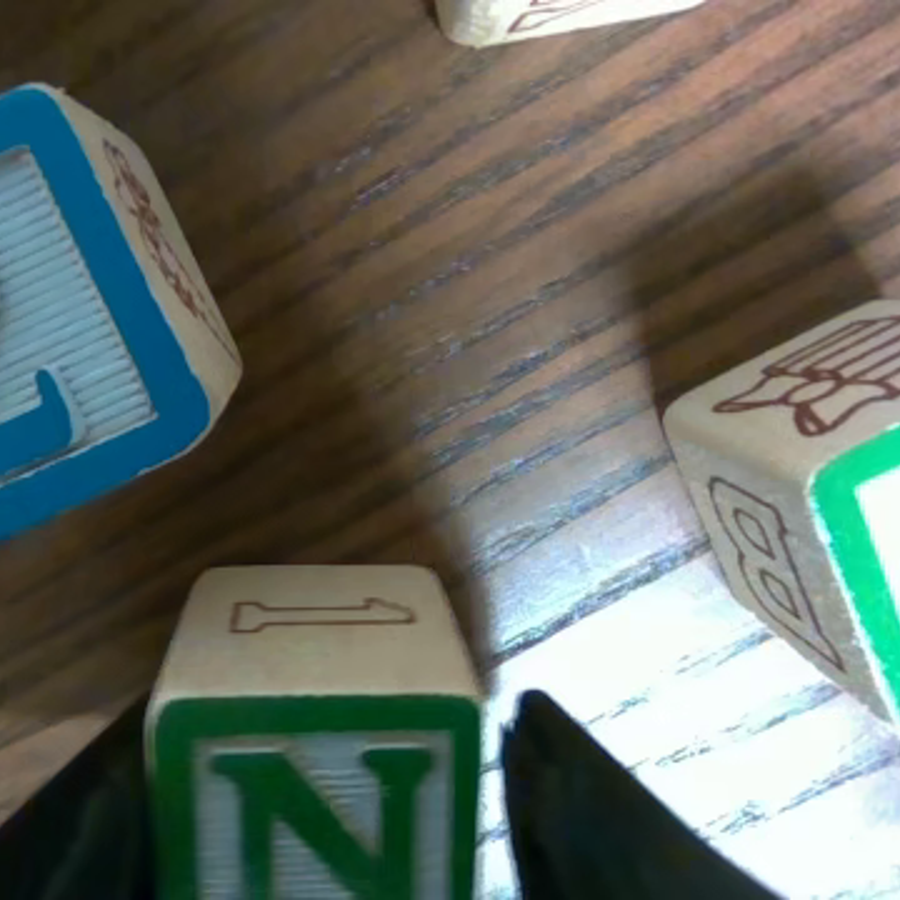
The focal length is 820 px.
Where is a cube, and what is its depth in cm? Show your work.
Location: (316, 696)
Edge pixels: (148, 733), (478, 733)
Size in the image = 478 - 148 = 330 px
Real size ~ 2.9 cm
Depth = focal length * real size / size in the image = 820 * 2.9 / 330 = 7.2 cm
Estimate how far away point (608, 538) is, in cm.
10.0
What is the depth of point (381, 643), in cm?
7.9
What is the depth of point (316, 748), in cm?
7.0
